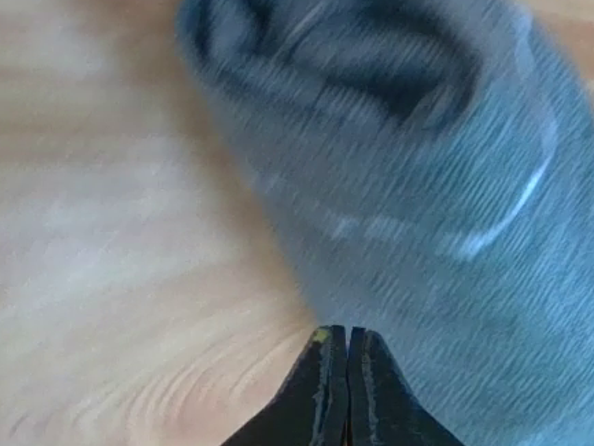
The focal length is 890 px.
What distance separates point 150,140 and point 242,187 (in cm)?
2.5

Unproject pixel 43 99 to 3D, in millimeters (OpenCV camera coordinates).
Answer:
(-46, -23, 167)

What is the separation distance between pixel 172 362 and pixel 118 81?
69 mm

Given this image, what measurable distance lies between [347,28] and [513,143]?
37mm

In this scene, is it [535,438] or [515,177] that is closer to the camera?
[515,177]

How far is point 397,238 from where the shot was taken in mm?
156

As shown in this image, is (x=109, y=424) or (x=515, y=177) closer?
(x=515, y=177)

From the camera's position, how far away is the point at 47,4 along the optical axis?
0.160m

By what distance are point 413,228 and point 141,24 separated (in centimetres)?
6.5

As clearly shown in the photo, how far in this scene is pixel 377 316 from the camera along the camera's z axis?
0.173 metres

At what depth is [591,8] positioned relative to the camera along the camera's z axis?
0.228m

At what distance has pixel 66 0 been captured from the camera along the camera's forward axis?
0.162 meters

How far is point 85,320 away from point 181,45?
0.203 ft

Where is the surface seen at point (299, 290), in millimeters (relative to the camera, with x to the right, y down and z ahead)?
(1, 16, 216)

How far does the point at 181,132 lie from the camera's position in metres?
0.184

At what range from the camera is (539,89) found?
14.4cm

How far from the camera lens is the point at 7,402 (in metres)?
0.189

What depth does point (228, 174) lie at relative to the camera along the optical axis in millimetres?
193

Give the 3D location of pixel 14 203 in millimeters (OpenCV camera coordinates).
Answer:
(-53, -4, 172)
